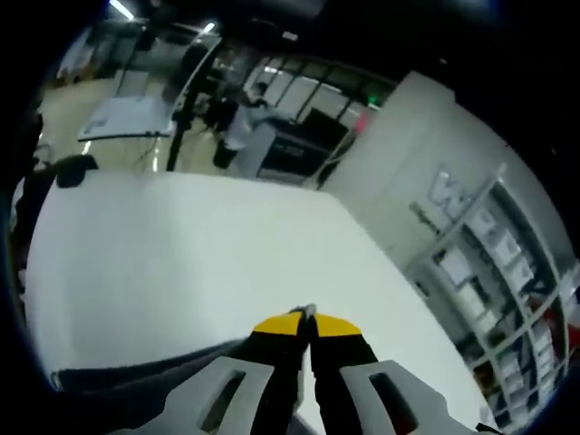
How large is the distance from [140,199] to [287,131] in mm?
2059

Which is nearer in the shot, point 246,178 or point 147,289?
point 147,289

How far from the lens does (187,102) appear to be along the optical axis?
42.7cm

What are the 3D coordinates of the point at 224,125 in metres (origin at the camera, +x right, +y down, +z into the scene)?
(-1.283, -1.667, 2.695)

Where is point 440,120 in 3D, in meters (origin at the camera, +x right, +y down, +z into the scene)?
(1.849, -1.409, 1.766)

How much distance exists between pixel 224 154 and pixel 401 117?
7.772 feet

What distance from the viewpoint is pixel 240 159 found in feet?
7.539

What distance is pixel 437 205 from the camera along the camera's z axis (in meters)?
2.008

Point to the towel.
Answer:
(137, 379)

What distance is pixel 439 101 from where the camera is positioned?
5.515ft

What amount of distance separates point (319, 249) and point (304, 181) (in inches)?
92.79

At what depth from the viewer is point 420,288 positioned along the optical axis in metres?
2.034

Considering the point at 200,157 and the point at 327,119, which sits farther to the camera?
the point at 327,119

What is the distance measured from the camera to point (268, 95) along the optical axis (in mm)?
4531

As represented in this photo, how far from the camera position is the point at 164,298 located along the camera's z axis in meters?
0.223

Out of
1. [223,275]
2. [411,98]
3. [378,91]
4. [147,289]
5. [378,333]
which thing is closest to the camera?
[147,289]

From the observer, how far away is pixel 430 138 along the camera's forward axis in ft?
6.292

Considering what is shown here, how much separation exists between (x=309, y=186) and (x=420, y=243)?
1.813 meters

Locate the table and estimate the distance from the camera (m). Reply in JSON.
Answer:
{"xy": [181, 263], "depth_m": 0.287}
